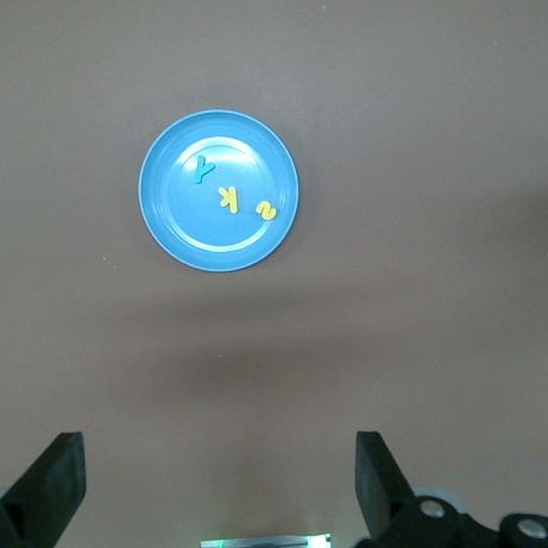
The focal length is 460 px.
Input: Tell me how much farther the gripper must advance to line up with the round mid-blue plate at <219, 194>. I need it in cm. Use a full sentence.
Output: The along-axis distance from the fingertips to the round mid-blue plate at <219, 194> works out to 43.3 centimeters.
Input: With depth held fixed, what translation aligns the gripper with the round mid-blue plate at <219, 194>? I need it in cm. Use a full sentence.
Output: The in-plane displacement between the gripper axis and the round mid-blue plate at <219, 194> amounts to 3.1 centimeters to the left and 11.8 centimeters up.
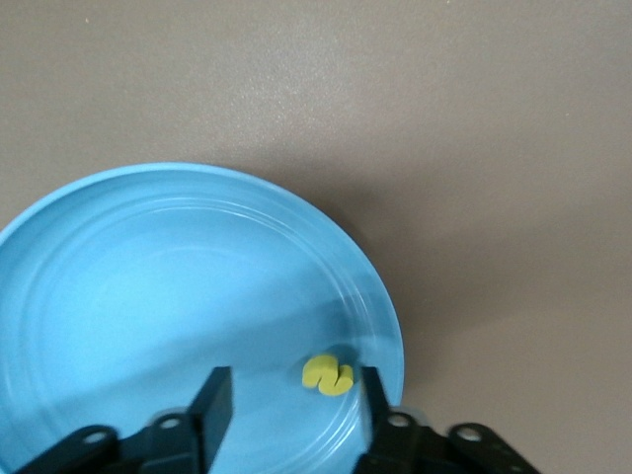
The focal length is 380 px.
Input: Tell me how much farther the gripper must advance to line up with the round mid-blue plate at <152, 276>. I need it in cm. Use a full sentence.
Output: The along-axis distance from the fingertips to the round mid-blue plate works out to 1.7 centimeters.
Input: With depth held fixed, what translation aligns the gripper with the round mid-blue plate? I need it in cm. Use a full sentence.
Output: The in-plane displacement between the gripper axis and the round mid-blue plate amounts to 6.7 centimeters to the left and 4.5 centimeters up.
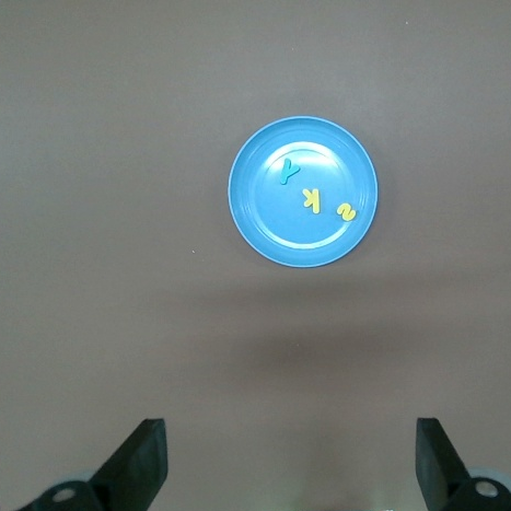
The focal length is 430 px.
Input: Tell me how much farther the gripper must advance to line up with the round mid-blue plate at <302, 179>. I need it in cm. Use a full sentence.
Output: The along-axis distance from the fingertips to the round mid-blue plate at <302, 179> works out to 42.3 centimeters.
